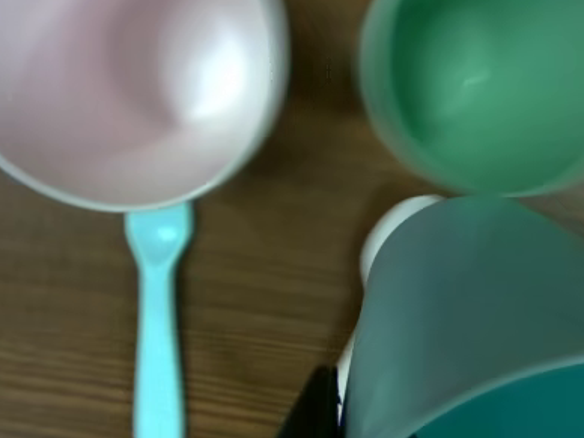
Q: Give me the range from the camera to point <402, 32>.
A: 0.193 m
Q: What is the direct line distance between point <83, 179> and point <286, 351>?
A: 0.143 m
Q: Is point <178, 268> located more distant from the camera compared to point <83, 179>?
A: Yes
Q: I need the actual distance from point <202, 404> to point <402, 32>, not the on-screen one.
A: 0.193 m
Q: Could you check if point <286, 351> is closer to the camera than 0.36 m?
A: Yes
Q: Compare point <441, 133> with point <202, 404>: which one is closer to the camera?
A: Point <441, 133>
Q: How far is point <178, 268> located from point <441, 133>?
A: 0.128 m
Q: From the camera, how far is point <495, 0>?
A: 0.183 m
